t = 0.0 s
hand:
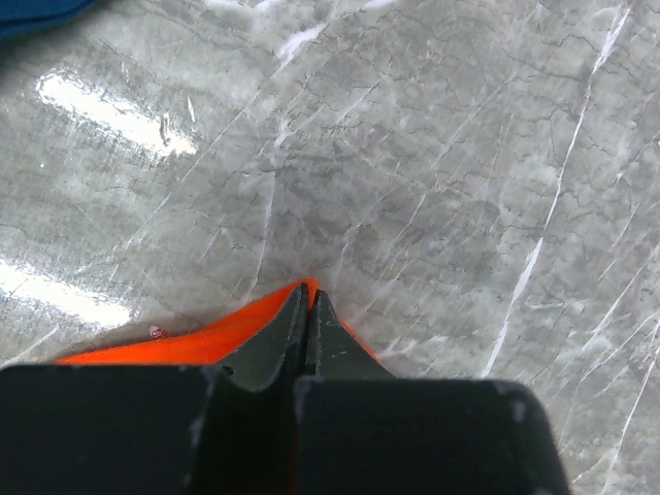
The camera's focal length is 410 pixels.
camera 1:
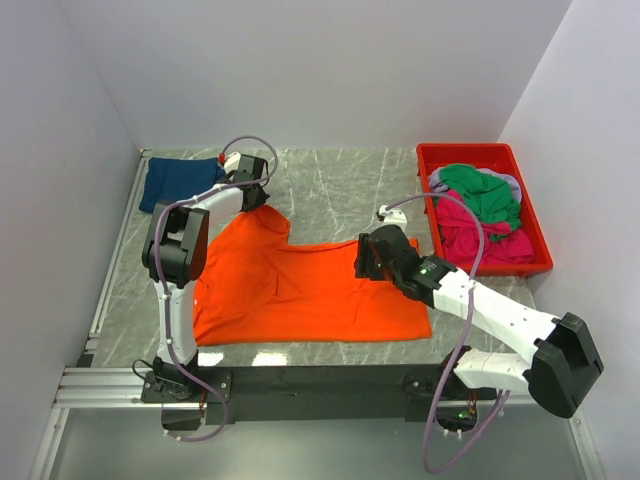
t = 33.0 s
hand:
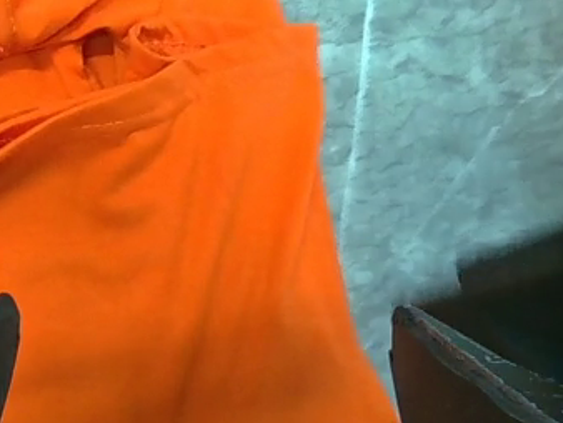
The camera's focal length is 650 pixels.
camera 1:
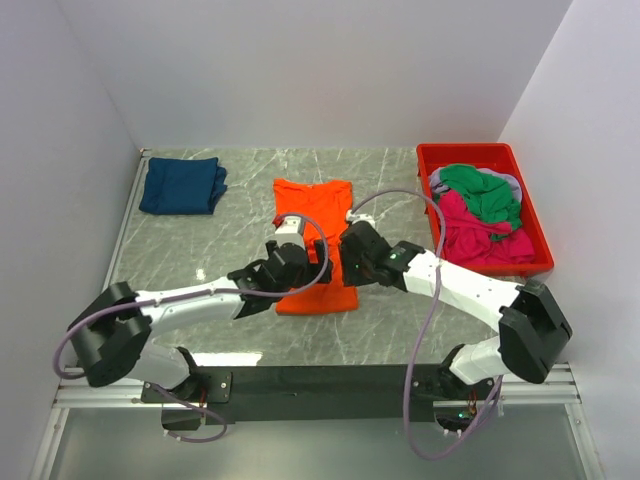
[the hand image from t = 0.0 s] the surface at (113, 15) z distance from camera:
13 centimetres
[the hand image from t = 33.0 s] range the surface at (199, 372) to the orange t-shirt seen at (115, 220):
6 centimetres
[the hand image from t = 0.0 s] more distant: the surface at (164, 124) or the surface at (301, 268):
The surface at (301, 268)
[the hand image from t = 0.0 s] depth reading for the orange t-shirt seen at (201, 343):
15 centimetres
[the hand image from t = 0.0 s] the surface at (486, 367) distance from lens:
19 centimetres
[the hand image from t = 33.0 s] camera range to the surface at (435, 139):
33 centimetres
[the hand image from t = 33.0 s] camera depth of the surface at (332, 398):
26 centimetres
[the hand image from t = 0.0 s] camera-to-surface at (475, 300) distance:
19 centimetres
